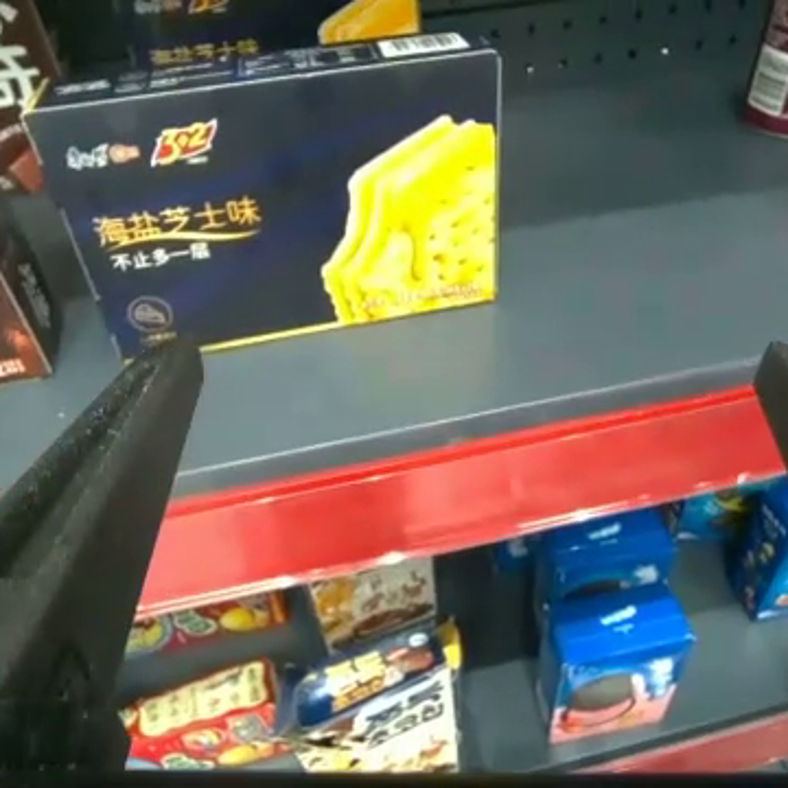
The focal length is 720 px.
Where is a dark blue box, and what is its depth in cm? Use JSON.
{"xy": [290, 209], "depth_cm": 26.3}
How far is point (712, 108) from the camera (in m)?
0.461
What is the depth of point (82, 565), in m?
0.080
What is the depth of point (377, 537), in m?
0.266
